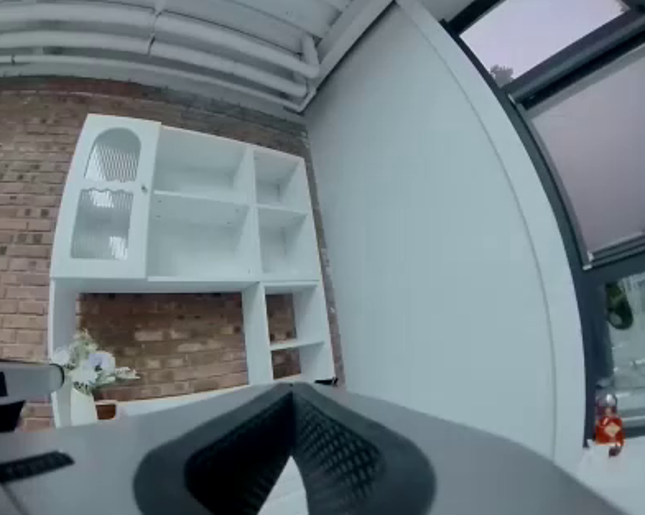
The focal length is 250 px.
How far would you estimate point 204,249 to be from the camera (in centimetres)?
103.2

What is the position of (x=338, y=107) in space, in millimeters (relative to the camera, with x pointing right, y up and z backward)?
(121, 990, -1513)

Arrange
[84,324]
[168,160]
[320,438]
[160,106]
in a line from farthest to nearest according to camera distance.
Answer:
[160,106] → [168,160] → [84,324] → [320,438]

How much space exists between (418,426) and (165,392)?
111.4cm

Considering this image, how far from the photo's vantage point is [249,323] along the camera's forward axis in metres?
0.98

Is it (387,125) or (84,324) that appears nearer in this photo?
(84,324)

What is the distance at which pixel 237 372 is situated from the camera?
1.02 m

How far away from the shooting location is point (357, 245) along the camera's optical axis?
4.394 feet

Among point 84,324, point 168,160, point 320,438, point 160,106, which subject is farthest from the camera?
point 160,106

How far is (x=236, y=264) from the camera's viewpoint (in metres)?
1.07

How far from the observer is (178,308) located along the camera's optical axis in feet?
3.12

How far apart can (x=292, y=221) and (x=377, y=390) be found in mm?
950

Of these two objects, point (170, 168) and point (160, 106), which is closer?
point (170, 168)

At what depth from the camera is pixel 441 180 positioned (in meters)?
0.96

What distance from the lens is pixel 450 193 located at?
3.066ft

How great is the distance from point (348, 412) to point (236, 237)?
42.87 inches

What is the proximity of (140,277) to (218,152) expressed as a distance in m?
0.68

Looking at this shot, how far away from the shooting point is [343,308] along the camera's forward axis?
1415 mm

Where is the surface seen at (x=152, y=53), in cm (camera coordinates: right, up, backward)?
(-85.4, 108.6, -89.9)

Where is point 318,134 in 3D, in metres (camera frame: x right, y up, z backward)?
(-0.016, 0.882, -1.674)

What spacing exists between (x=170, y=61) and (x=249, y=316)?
57.22 inches

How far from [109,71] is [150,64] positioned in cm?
26.3
